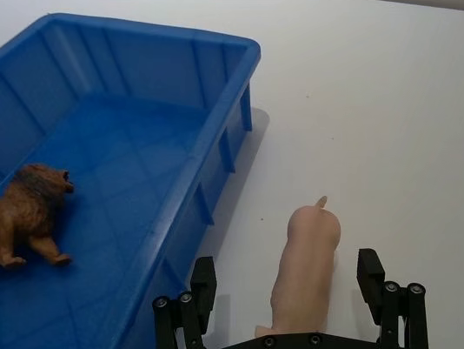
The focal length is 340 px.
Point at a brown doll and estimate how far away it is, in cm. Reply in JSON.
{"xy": [30, 211], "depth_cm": 20.2}
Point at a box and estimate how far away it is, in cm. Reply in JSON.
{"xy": [235, 49], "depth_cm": 24.8}
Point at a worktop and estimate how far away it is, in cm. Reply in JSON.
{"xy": [417, 123], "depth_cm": 30.5}
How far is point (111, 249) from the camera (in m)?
0.22
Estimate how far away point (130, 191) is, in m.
0.25
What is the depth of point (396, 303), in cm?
14.4
